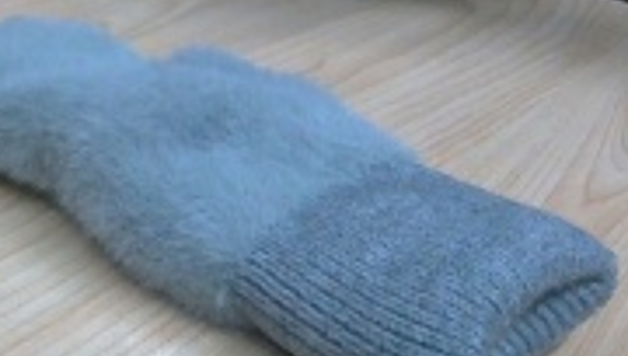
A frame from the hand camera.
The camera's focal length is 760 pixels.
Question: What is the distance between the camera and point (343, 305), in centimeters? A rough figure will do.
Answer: 17 centimeters

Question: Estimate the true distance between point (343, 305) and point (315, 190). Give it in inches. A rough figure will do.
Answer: 2 inches

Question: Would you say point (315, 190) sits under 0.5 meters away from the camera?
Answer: yes

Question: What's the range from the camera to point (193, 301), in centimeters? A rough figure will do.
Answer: 19 centimeters

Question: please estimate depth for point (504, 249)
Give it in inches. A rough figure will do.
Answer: 7 inches

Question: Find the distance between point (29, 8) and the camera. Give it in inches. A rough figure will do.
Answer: 14 inches

